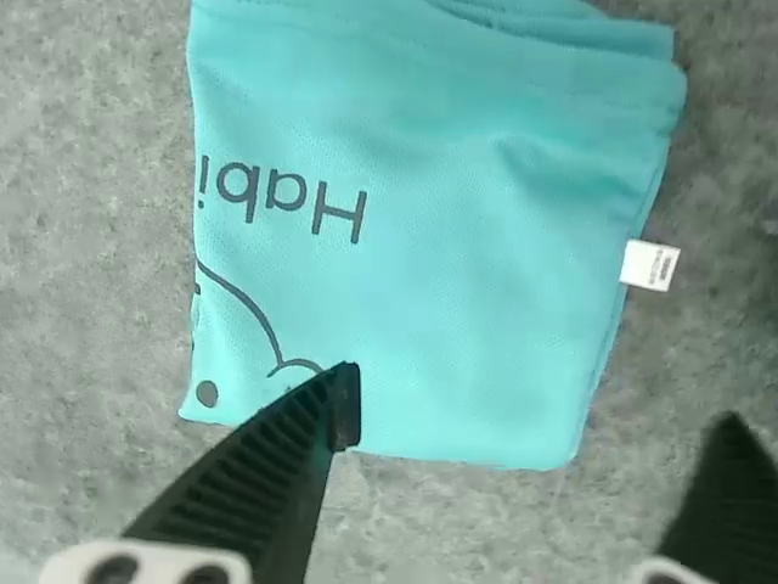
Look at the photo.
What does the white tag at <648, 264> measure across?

1.8cm.

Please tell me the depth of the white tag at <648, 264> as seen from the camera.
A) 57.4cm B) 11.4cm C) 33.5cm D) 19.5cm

D

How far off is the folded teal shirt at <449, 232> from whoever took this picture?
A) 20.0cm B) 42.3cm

A

